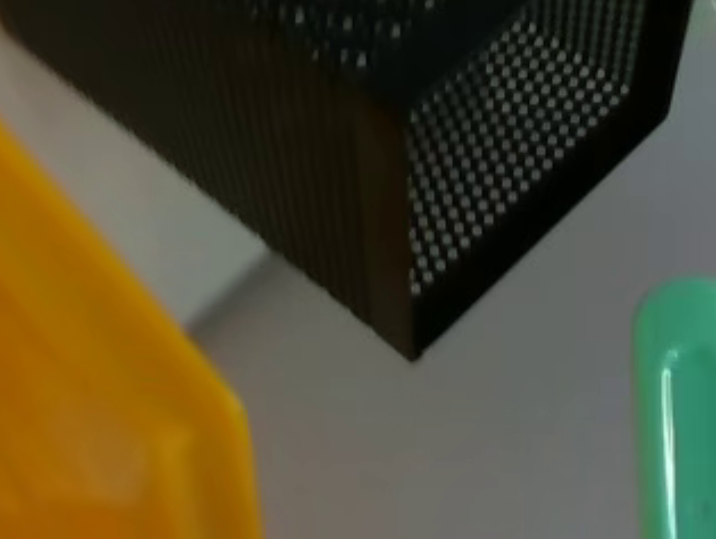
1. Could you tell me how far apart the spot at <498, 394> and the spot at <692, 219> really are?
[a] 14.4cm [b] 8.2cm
[b] 8.2cm
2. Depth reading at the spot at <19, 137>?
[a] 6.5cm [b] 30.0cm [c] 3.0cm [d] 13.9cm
[b] 30.0cm
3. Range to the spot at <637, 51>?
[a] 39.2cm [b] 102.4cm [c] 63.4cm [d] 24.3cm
[d] 24.3cm
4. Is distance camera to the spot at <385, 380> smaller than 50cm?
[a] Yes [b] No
[a] Yes
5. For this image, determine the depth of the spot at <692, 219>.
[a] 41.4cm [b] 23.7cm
[a] 41.4cm
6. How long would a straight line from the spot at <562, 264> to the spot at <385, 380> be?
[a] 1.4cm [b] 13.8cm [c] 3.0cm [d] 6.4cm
[d] 6.4cm
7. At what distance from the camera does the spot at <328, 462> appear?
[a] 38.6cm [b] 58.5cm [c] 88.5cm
[a] 38.6cm
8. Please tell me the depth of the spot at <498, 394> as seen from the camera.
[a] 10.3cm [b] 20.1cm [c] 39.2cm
[c] 39.2cm
